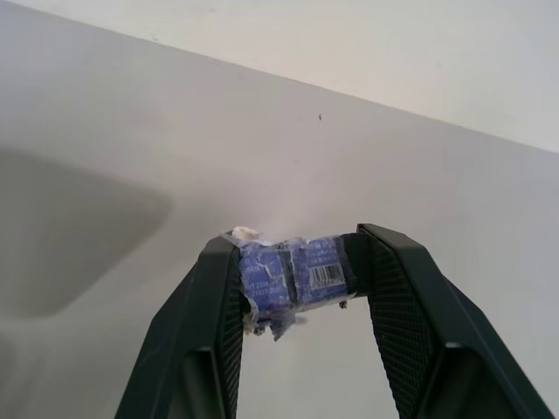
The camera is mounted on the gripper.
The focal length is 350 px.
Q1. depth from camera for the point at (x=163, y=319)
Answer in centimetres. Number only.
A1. 6.5

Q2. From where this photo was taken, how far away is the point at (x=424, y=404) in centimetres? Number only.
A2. 6.4

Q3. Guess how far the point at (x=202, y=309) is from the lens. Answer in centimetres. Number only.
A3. 6.4

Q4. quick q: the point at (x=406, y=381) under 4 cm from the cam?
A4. no

